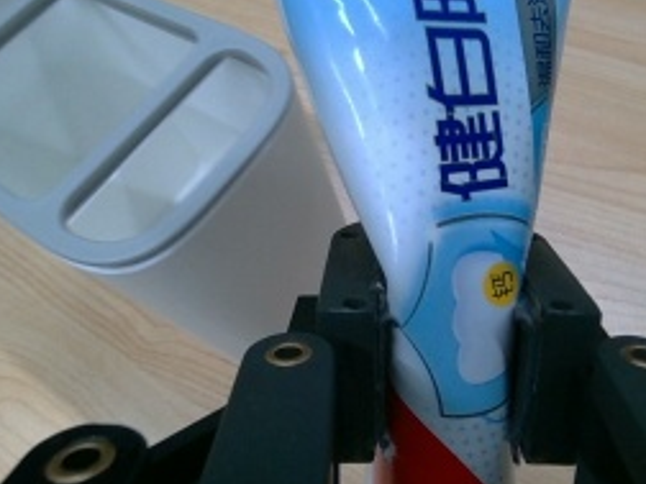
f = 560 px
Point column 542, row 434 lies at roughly 7.4 cm from the camera.
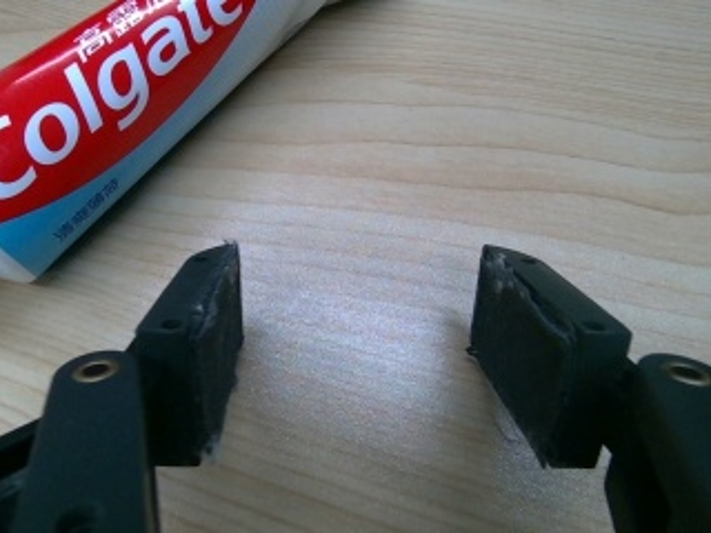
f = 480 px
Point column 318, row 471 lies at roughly 9.5 cm from the camera.
